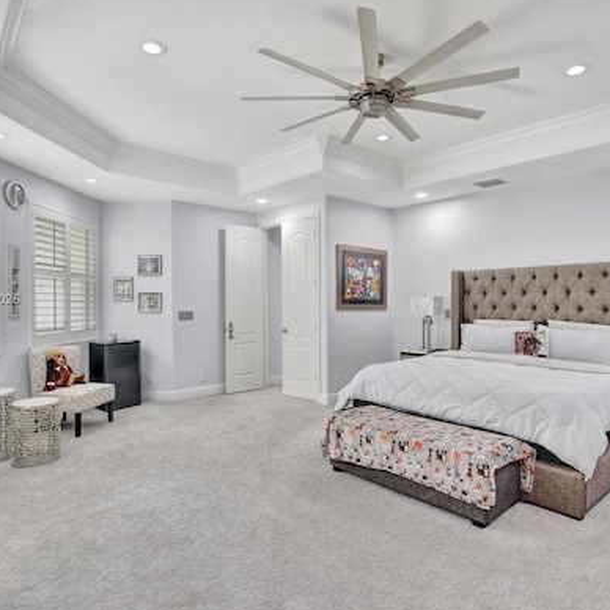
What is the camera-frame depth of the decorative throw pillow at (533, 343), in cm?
452.7
